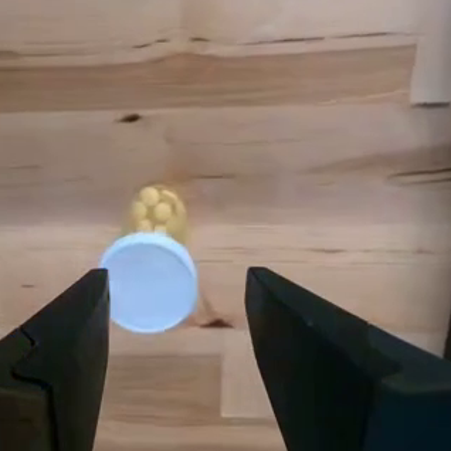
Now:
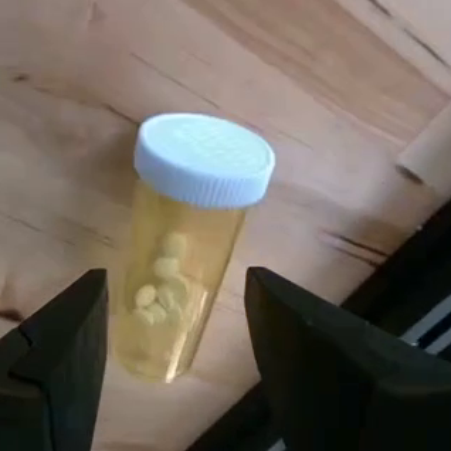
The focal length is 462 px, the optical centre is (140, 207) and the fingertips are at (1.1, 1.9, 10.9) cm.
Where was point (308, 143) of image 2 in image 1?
[333, 129]
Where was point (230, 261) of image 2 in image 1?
[332, 230]
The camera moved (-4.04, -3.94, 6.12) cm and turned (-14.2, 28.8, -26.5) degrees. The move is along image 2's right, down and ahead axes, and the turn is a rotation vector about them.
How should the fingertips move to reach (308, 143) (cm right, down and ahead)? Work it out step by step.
Same point in image 1: (333, 129)
Lens distortion: small
Corrected for the turn = (333, 129) rotated by (14.2, -28.8, 26.5) degrees = (141, 60)
Parallax in x = 141 − 308 = -167 px
Pixels from centre = 141 − 140 = 1 px
Depth = (focal length × move right − pixels from centre × move ahead) ÷ parallax = (462 × (-4.04) − 1 × 6.12) ÷ (-167) = (-1866.48 − 6.12) ÷ (-167) = -1872.6 ÷ (-167) = 11.2 cm
Right of the camera = (x − centre x) × depth ÷ focal length = (308 − 140) × 11.2 ÷ 462 = 4.1 cm
Down from the camera = (y − centre y) × depth ÷ focal length = (143 − 207) × 11.2 ÷ 462 = -1.6 cm
From the fingertips = (right, down, depth) − fingertips = (4.1, -1.6, 11.2) − (1.1, 1.9, 10.9) = (3.0, -3.5, 0.3) cm
Would closing now pinch that exact spot? no
